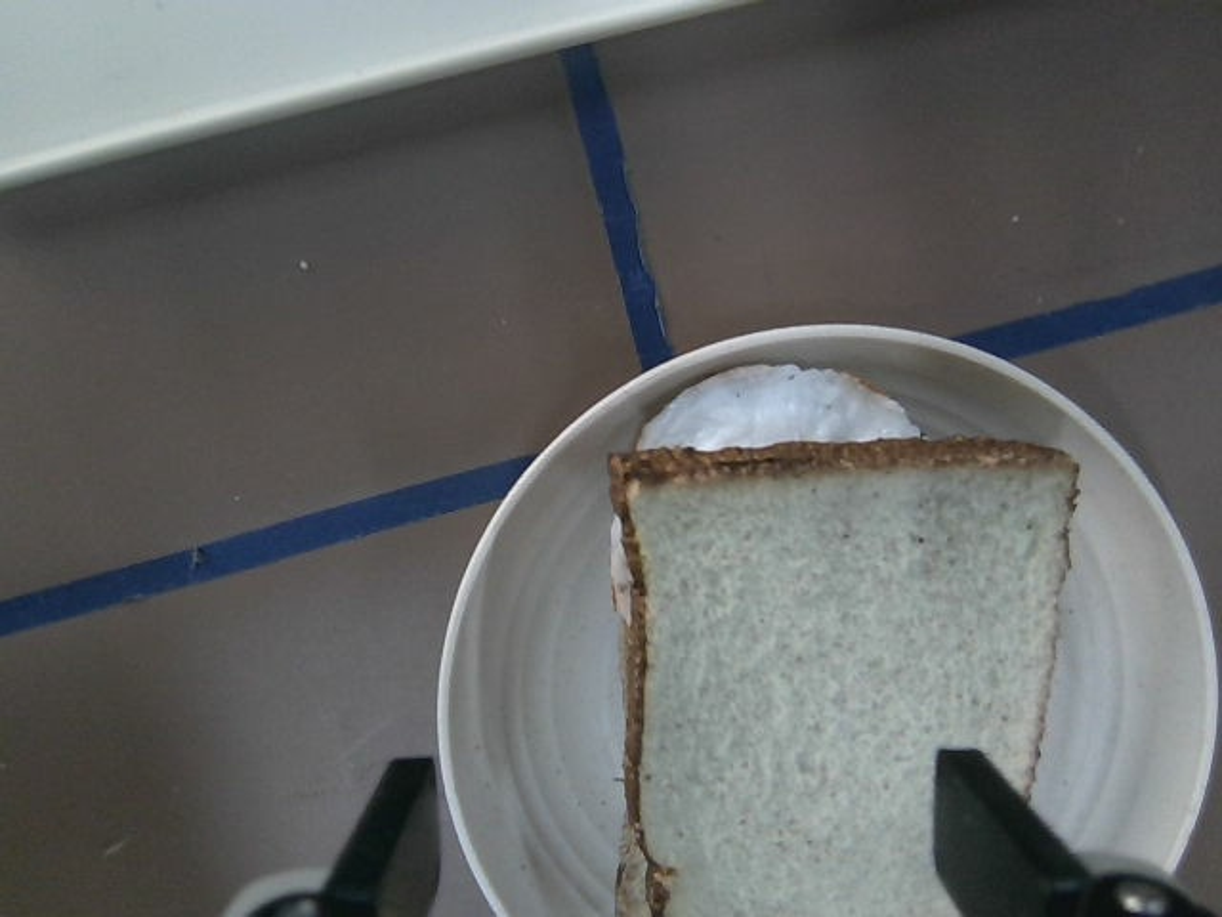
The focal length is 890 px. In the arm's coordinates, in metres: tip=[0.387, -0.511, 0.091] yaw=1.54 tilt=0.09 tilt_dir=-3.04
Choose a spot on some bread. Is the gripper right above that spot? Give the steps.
Bread: at (846, 600)
Going straight down, the gripper lands at: (669, 704)
Gap right in the image ≈ 0.041 m
Gap up in the image ≈ 0.023 m
Image right, in the arm's axes = (cos(yaw), sin(yaw)) = (cos(1.54), sin(1.54)) = (0.031, 1.000)
Image up, in the arm's axes = (-sin(yaw), cos(yaw)) = (-1.000, 0.031)
Move = gap right × image right + gap up × image up = 0.041 × (0.031, 1.000) + 0.023 × (-1.000, 0.031) = (-0.022, 0.042) m
New position = tip + move = (0.387, -0.511) + (-0.022, 0.042) = (0.365, -0.469) m
Distance to move = √((-0.022)² + 0.042²) = 0.047 m
Lined up (within 0.02 m)? 0.047 ≥ 0.02, so no
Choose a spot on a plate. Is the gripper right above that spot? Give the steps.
Plate: at (527, 698)
Going straight down, the gripper lands at: (669, 704)
Gap right in the image ≈ -0.037 m
Gap up in the image ≈ -0.008 m
Image right, in the arm's axes = (cos(yaw), sin(yaw)) = (cos(1.54), sin(1.54)) = (0.031, 1.000)
Image up, in the arm's axes = (-sin(yaw), cos(yaw)) = (-1.000, 0.031)
Move = gap right × image right + gap up × image up = -0.037 × (0.031, 1.000) + (-0.008) × (-1.000, 0.031) = (0.007, -0.037) m
New position = tip + move = (0.387, -0.511) + (0.007, -0.037) = (0.394, -0.548) m
Distance to move = √(0.007² + (-0.037)²) = 0.038 m
Lined up (within 0.02 m)? 0.038 ≥ 0.02, so no
